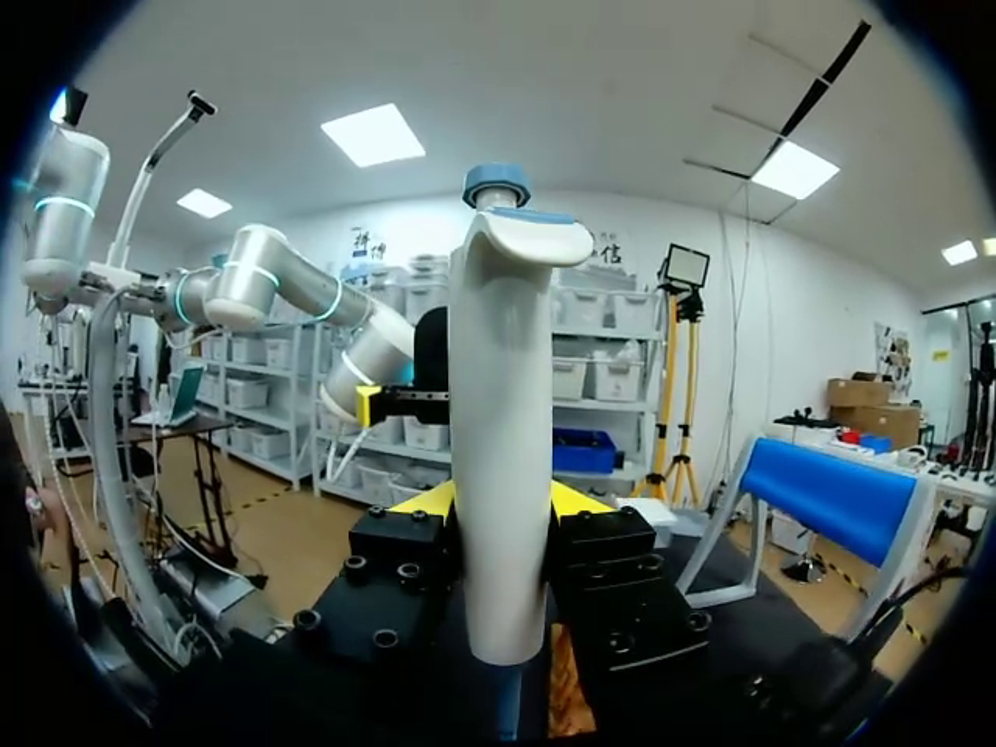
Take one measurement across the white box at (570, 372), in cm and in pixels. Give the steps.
Physical span ≈ 22.9 cm
Opposite edges: (570, 358), (570, 399)
Apparent span = 399 - 358 = 41 px
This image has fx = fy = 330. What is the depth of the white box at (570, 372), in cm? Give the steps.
Distance from the camera = focal length × physical span / apparent span = 330 × 22.9 / 41 = 184.3 cm
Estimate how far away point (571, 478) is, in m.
2.127
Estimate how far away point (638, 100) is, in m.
1.290
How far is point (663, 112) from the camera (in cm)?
133.7
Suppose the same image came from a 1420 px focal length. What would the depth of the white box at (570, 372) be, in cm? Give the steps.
Distance from the camera = focal length × physical span / apparent span = 1420 × 22.9 / 41 = 793.1 cm
